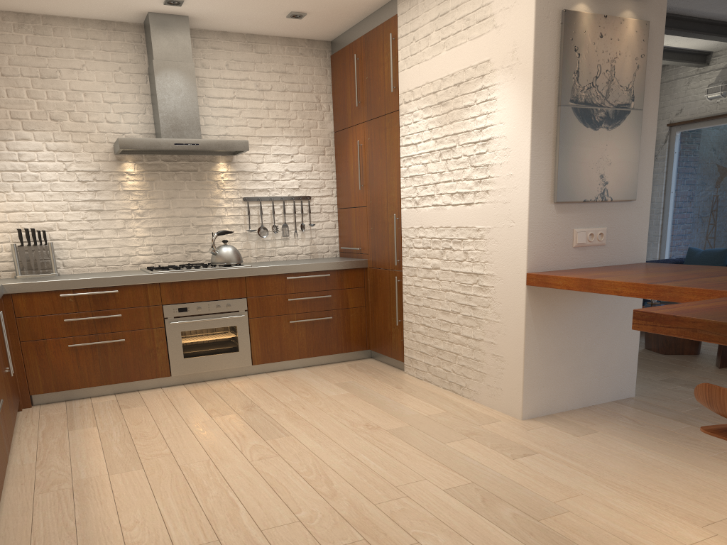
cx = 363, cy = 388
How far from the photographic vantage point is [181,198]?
5289mm

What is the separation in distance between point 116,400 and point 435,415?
95.7 inches

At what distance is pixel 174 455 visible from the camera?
352 centimetres

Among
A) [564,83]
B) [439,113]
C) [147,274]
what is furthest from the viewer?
[147,274]

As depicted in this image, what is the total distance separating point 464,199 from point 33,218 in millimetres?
3341

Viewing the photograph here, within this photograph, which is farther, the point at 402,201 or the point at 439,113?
the point at 402,201

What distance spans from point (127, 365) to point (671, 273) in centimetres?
383

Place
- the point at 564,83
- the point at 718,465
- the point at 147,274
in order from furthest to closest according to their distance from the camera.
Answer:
the point at 147,274 → the point at 564,83 → the point at 718,465

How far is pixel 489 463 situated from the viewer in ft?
10.6

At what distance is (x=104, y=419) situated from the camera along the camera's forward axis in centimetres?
425

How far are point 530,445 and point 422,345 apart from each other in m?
1.61

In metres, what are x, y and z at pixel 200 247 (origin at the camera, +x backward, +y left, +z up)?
(-5.45, 1.43, 1.24)

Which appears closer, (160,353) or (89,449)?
(89,449)

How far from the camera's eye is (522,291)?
3.71 meters

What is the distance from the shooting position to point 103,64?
190 inches

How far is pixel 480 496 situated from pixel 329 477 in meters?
0.77

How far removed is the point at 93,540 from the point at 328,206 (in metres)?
4.12

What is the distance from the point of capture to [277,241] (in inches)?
226

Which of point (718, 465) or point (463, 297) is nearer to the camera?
point (718, 465)

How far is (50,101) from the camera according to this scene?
4726 mm

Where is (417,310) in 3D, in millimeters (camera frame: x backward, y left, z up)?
(-4846, -425, 606)

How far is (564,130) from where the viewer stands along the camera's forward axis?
11.6ft

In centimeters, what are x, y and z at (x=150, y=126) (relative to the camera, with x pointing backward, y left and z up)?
(-507, 174, 214)
